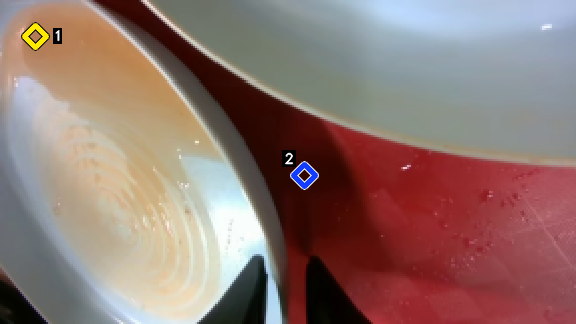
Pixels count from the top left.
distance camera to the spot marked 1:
4 in.
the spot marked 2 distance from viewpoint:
4 in.
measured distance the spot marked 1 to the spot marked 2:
4 in.
